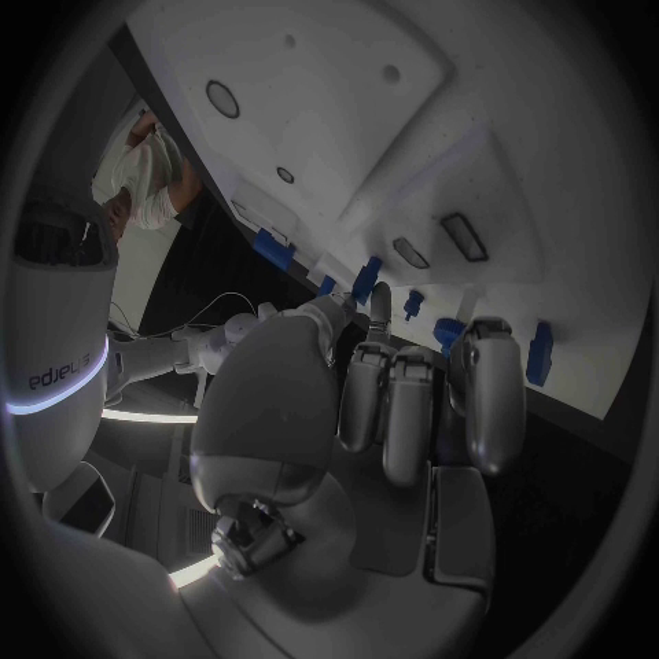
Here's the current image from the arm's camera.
Tell me: the spot at column 221, row 267 or the spot at column 213, row 175, which is nearer the camera?
1) the spot at column 213, row 175
2) the spot at column 221, row 267
Answer:
1) the spot at column 213, row 175
distance the spot at column 354, row 201 and the spot at column 397, row 267
1) 4.5 centimetres
2) 2.3 centimetres
Answer:
1) 4.5 centimetres
Tell me the depth offset from the spot at column 354, row 201 to the spot at column 195, row 239.
1) 152.5 centimetres
2) 86.1 centimetres
Answer:
2) 86.1 centimetres
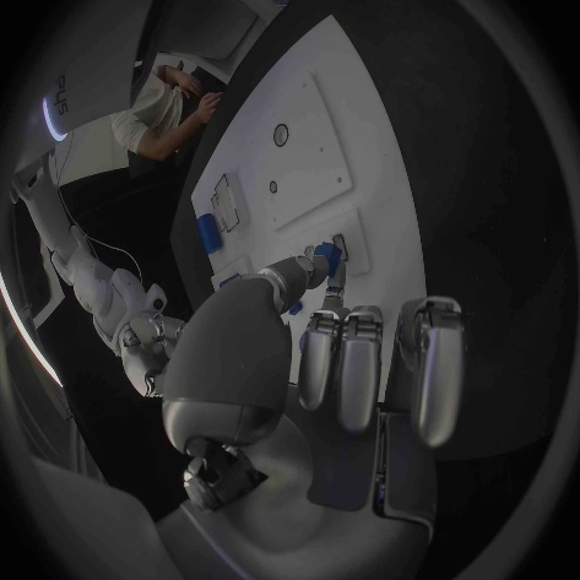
Tell me: the spot at column 388, row 248 or the spot at column 238, row 134, which is nearer the camera?
1) the spot at column 238, row 134
2) the spot at column 388, row 248
Answer:
2) the spot at column 388, row 248
distance the spot at column 404, row 293 and the spot at column 410, row 220
1) 5.8 centimetres
2) 9.4 centimetres
3) 3.5 centimetres
Answer:
1) 5.8 centimetres
Tell me the depth offset from the spot at column 404, row 293 to the spot at column 194, row 269.
1) 6.5 centimetres
2) 30.3 centimetres
3) 14.0 centimetres
4) 65.5 centimetres
Answer:
2) 30.3 centimetres
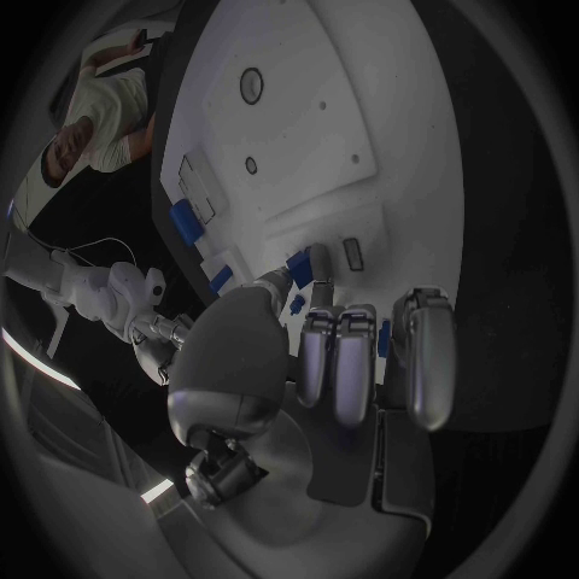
Tell me: the spot at column 386, row 245 or the spot at column 167, row 174, which is nearer the camera?
1) the spot at column 167, row 174
2) the spot at column 386, row 245
Answer:
2) the spot at column 386, row 245
distance the spot at column 223, row 223 and the spot at column 167, row 174
1) 16.1 centimetres
2) 7.6 centimetres
Answer:
1) 16.1 centimetres
Tell me the depth offset from the spot at column 279, row 173 to the spot at column 223, row 223.
1) 14.4 centimetres
2) 23.4 centimetres
3) 38.0 centimetres
4) 8.8 centimetres
Answer:
4) 8.8 centimetres
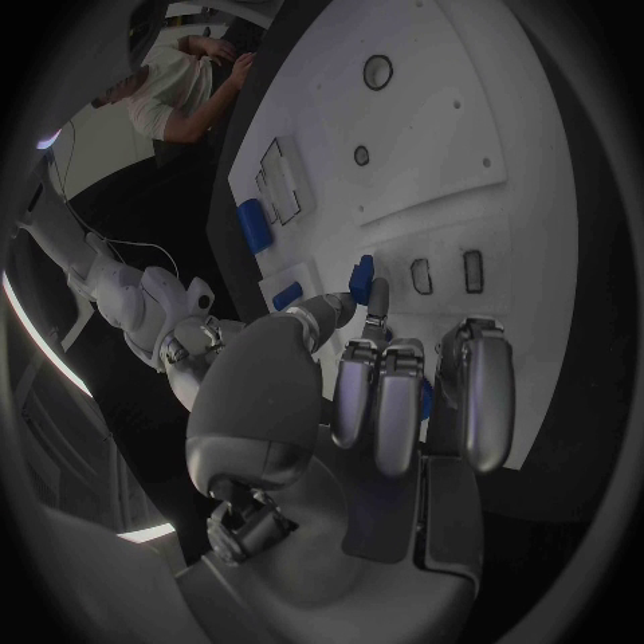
Tell me: the spot at column 454, row 218 or the spot at column 255, row 197, which is nearer the camera?
1) the spot at column 255, row 197
2) the spot at column 454, row 218
Answer:
2) the spot at column 454, row 218
distance the spot at column 255, row 197 and the spot at column 228, row 242
1) 9.6 centimetres
2) 19.2 centimetres
Answer:
2) 19.2 centimetres
Tell me the depth offset from the spot at column 226, row 201 to the spot at column 228, row 242.
1) 6.6 centimetres
2) 4.4 centimetres
3) 9.9 centimetres
Answer:
1) 6.6 centimetres
